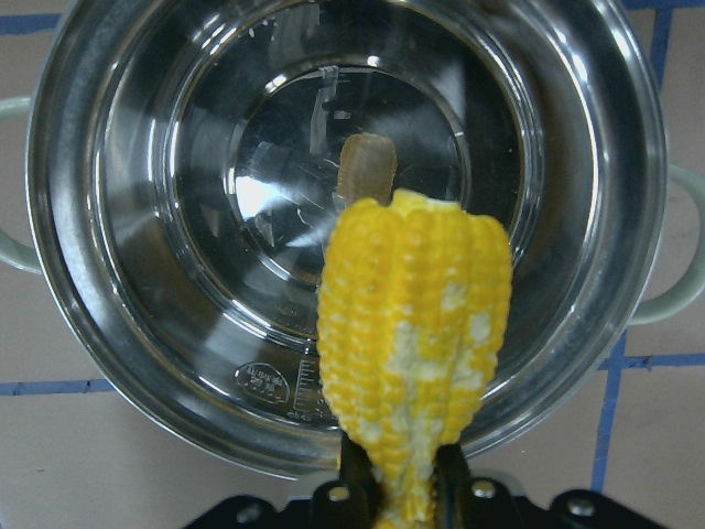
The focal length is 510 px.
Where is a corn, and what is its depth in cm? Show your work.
Location: (414, 291)
Edge pixels: (317, 345), (491, 377)
Apparent size = √((491 - 317)² + (377 - 345)²) = 177 px
Physical size ≈ 4.6 cm
Depth = focal length · physical size / apparent size = 510 · 4.6 / 177 = 13.3 cm
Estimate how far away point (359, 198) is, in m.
0.29
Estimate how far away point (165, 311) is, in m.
0.24
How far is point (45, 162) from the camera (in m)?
0.19
